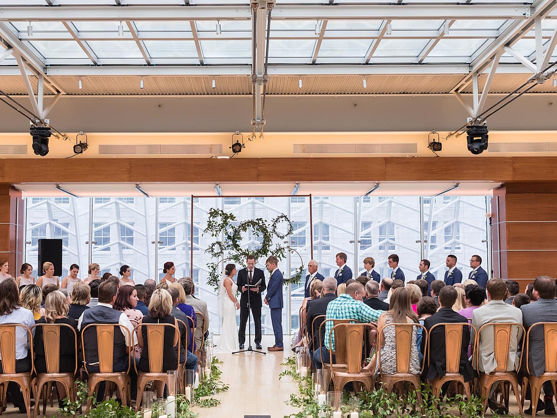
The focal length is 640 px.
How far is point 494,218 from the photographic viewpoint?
43.7 feet

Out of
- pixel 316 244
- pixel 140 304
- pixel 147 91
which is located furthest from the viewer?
pixel 316 244

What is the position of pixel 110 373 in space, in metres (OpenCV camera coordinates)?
(-1.55, 1.51, 5.85)

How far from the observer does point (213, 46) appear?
9584mm

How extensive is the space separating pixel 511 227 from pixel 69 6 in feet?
29.9

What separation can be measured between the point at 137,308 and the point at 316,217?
28.7ft

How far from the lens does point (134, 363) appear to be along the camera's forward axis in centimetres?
599

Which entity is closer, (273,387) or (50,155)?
(273,387)

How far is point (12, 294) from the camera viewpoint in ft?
19.0

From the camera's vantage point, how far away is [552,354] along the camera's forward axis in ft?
19.4

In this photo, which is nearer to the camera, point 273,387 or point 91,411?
point 91,411

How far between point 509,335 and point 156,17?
5.37 meters

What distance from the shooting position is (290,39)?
9250mm

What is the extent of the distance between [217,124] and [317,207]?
3851 millimetres

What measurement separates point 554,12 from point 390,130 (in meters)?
4.41

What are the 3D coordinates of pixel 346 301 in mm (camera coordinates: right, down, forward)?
(679, 924, 6458)

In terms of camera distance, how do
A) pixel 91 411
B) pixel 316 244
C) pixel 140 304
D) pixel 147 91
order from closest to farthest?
pixel 91 411 → pixel 140 304 → pixel 147 91 → pixel 316 244

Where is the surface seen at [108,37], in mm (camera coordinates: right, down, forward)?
(-2389, -2408, 8898)

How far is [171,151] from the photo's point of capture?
40.4 feet

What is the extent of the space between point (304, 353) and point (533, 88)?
22.7 ft

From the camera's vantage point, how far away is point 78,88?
37.9 ft

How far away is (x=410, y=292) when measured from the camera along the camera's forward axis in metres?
5.93

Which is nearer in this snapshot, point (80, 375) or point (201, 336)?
point (80, 375)
